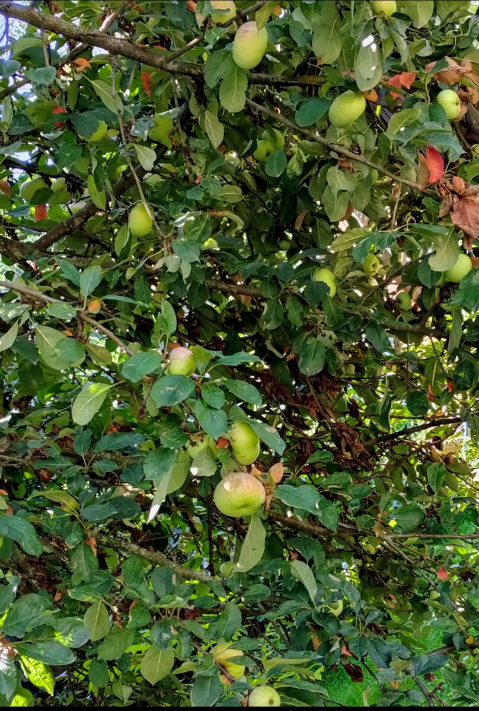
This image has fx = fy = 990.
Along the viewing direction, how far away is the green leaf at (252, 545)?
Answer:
approximately 4.5 ft
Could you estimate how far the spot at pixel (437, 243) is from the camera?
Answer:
approximately 5.1 ft
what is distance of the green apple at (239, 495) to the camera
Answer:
approximately 4.3 ft
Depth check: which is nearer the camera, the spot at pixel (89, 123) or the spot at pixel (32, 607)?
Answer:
the spot at pixel (32, 607)
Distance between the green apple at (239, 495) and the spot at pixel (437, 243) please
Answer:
approximately 1.8 ft
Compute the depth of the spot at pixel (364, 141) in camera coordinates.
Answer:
approximately 5.3 ft
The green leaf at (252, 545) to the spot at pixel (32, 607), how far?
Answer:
approximately 1.0 ft
